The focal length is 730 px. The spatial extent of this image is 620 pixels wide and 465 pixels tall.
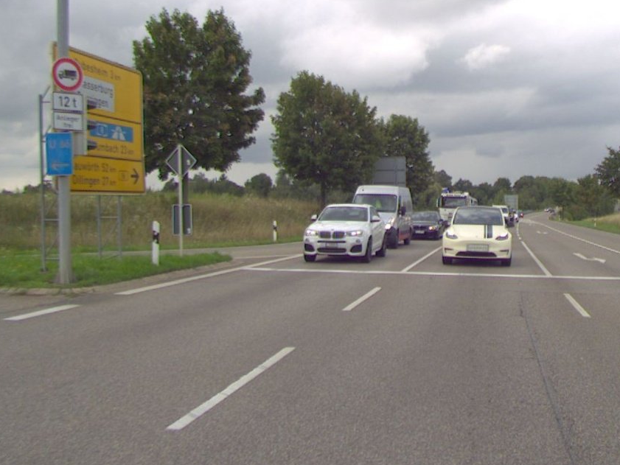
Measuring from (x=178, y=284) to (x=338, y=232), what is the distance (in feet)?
22.3

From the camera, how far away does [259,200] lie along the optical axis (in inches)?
1984

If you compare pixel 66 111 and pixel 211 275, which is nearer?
pixel 66 111

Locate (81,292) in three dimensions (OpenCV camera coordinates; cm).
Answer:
(-374, 96, 1282)

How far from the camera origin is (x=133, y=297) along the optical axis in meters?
12.1

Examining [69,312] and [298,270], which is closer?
[69,312]

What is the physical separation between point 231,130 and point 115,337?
30957mm

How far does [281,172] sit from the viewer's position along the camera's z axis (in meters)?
53.9

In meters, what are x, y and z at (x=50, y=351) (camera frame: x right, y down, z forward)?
(-2.52, 1.13, 7.66)

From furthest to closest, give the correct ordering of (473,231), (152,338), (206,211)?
(206,211) → (473,231) → (152,338)

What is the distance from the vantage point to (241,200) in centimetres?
4707

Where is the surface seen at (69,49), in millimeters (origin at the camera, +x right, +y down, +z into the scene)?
(-4603, -3430, 14916)

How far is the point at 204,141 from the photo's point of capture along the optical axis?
36778 millimetres

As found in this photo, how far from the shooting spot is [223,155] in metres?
37.8

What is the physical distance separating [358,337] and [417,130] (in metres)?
65.4

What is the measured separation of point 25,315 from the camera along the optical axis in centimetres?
1030

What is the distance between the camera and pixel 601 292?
12.7 metres

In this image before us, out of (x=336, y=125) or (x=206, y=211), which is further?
(x=336, y=125)

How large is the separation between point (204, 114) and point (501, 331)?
29.7m

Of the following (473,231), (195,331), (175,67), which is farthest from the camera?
(175,67)

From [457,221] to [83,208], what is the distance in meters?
19.6

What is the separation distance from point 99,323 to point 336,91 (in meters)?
46.7

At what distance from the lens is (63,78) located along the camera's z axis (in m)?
13.8
